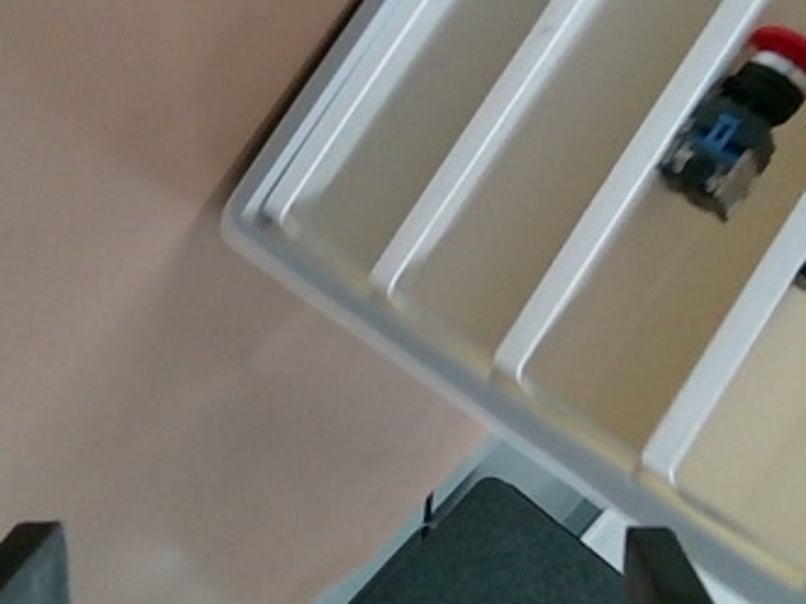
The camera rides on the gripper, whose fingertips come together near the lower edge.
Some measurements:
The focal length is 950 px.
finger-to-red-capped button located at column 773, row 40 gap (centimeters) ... 30.1
